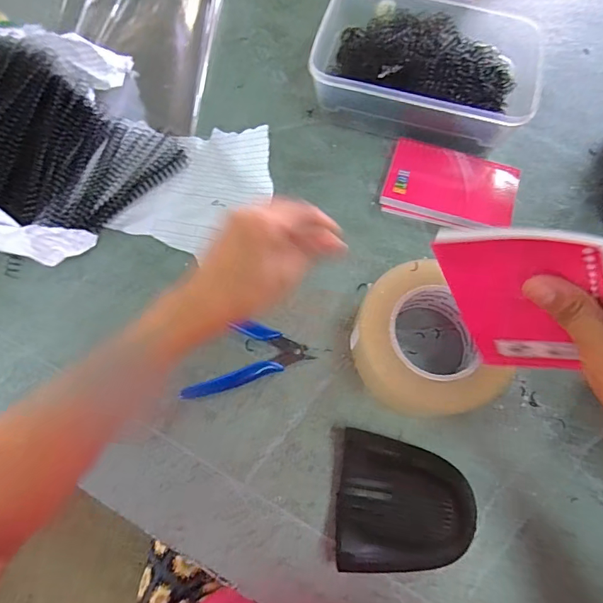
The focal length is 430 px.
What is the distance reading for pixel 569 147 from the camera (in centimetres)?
48.7

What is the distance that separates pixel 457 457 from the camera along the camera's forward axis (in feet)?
1.19

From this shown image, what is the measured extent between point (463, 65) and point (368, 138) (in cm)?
11.9

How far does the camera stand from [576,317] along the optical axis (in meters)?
0.21

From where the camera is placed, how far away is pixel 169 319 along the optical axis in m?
0.28

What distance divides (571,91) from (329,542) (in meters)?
0.58

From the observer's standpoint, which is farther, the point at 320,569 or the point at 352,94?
the point at 352,94

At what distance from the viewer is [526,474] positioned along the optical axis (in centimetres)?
35.9

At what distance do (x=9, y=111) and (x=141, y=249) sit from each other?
167mm

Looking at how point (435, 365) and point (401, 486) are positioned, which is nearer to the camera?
point (401, 486)

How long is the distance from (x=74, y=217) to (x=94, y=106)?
0.456 feet

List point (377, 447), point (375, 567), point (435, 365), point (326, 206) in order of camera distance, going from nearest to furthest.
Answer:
1. point (375, 567)
2. point (377, 447)
3. point (435, 365)
4. point (326, 206)

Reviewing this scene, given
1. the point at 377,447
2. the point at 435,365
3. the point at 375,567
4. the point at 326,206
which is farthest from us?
the point at 326,206

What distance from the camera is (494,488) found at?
354 mm

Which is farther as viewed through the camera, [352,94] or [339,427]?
[352,94]

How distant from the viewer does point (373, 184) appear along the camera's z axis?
1.517ft

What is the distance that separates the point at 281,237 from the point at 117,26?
19.00 inches

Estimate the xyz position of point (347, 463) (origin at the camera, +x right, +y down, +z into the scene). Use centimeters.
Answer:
(3.7, 12.9, 34.5)

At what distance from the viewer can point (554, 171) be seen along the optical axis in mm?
474

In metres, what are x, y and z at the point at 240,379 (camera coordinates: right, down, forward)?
(-0.054, 0.069, 0.382)

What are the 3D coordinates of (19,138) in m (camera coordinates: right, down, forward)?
(-0.266, -0.154, 0.404)

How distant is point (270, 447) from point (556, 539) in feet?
0.79

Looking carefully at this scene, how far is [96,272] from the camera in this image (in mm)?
422
